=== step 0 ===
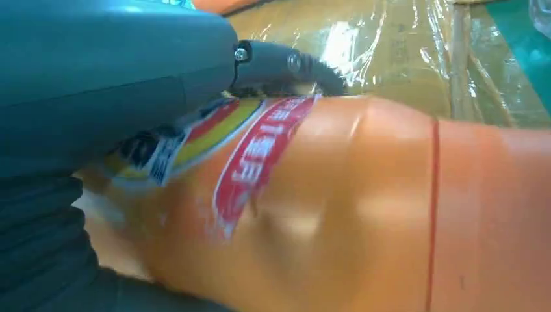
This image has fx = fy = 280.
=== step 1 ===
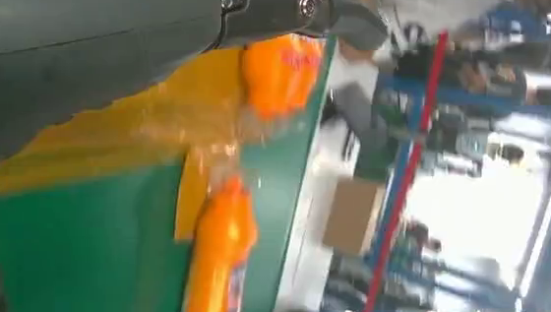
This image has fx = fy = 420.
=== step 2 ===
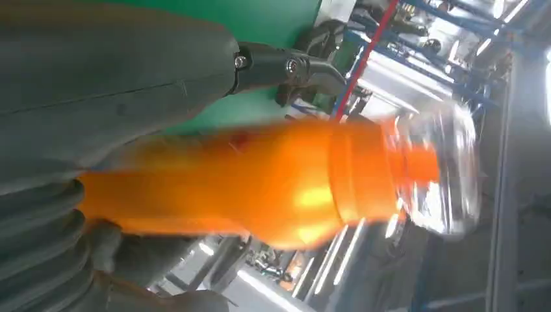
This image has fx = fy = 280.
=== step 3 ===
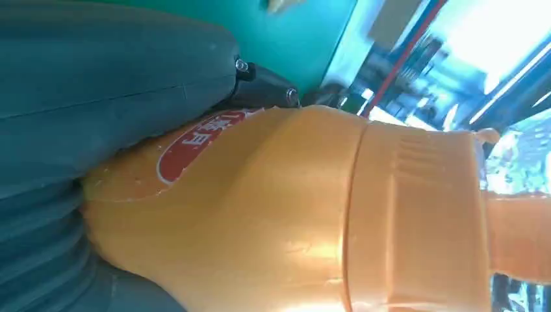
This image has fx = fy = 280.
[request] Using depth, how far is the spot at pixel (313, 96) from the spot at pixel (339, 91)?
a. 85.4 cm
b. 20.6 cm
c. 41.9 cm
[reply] b. 20.6 cm
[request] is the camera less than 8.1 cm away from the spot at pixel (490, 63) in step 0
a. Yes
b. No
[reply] b. No
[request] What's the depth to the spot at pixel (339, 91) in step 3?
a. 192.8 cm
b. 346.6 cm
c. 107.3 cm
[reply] c. 107.3 cm
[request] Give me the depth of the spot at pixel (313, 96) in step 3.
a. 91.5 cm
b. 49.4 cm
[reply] a. 91.5 cm
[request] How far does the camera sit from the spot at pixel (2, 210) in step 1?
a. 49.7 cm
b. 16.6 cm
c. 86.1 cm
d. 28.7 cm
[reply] d. 28.7 cm
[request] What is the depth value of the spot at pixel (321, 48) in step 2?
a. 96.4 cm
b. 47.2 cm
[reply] a. 96.4 cm
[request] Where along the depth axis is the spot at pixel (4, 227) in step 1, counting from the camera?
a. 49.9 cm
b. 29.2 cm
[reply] b. 29.2 cm
